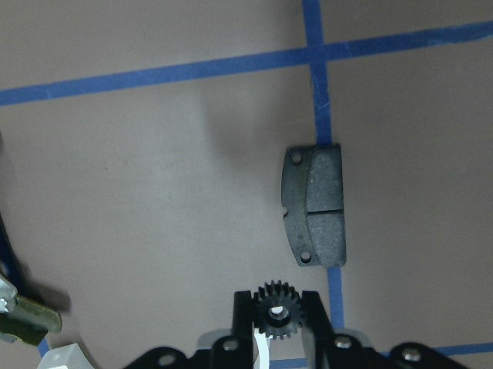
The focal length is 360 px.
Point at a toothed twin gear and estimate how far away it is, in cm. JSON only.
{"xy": [278, 303], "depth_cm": 15.1}
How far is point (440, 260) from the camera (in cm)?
23.5
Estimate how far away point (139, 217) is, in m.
0.233
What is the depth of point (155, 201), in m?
0.229
